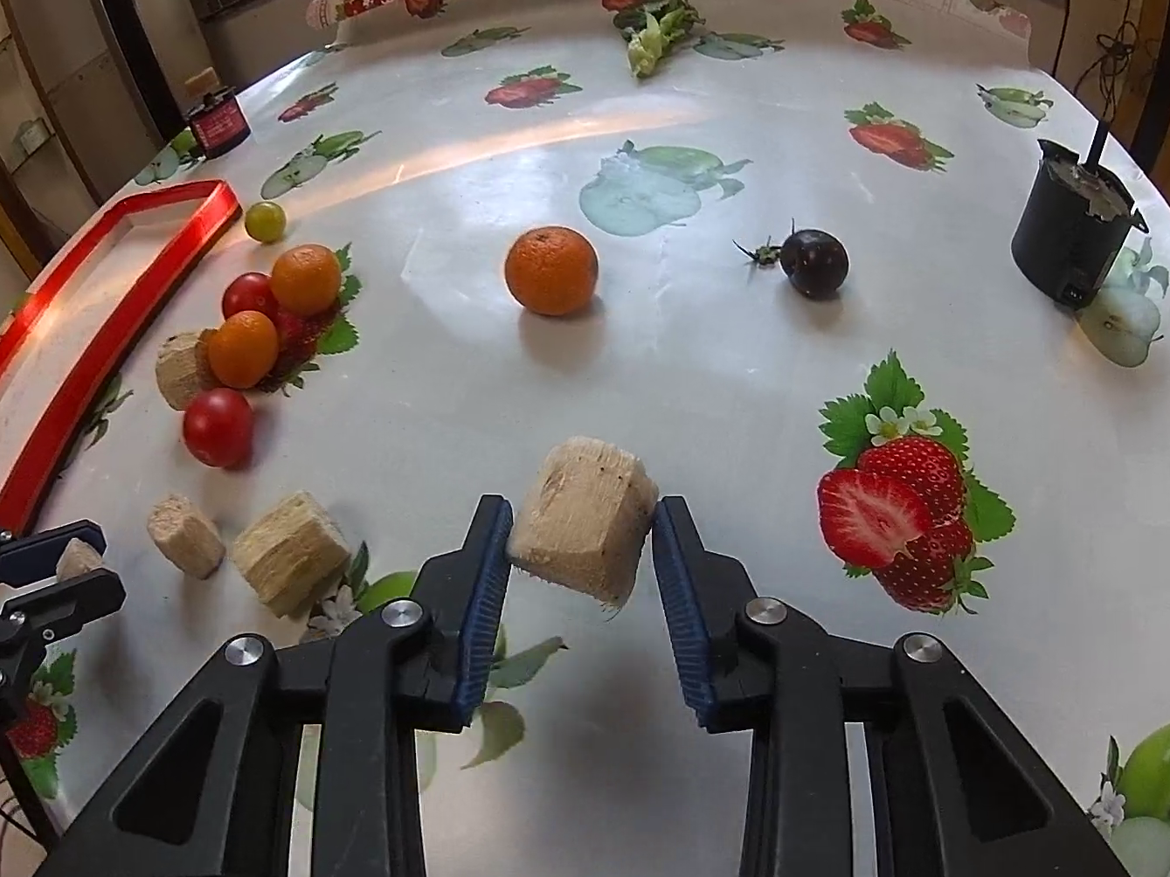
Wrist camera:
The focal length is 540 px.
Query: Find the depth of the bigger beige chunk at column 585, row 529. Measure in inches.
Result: 4.2 in.
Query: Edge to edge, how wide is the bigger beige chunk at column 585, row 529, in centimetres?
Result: 2.8 cm.
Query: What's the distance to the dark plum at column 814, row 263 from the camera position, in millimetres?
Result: 191 mm.
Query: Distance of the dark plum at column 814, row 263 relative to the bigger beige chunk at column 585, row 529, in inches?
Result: 5.7 in.
